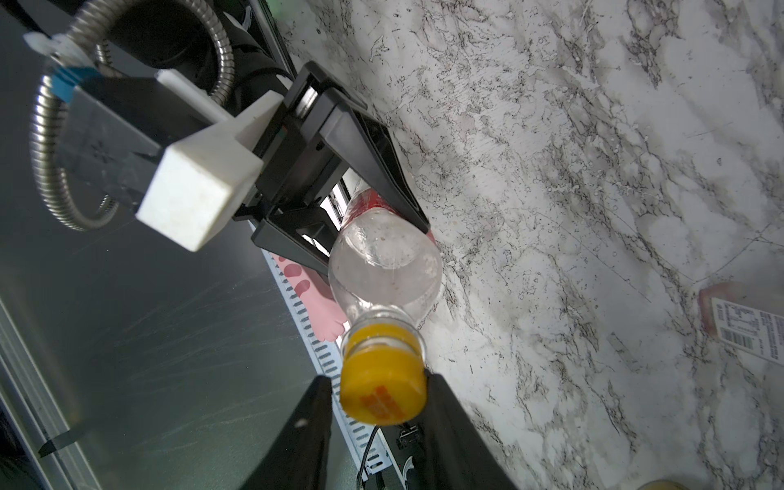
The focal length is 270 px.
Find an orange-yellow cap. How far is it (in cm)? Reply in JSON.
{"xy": [382, 376], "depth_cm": 7.8}
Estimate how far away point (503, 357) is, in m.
0.353
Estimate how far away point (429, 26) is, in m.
0.322
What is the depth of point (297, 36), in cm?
33.0
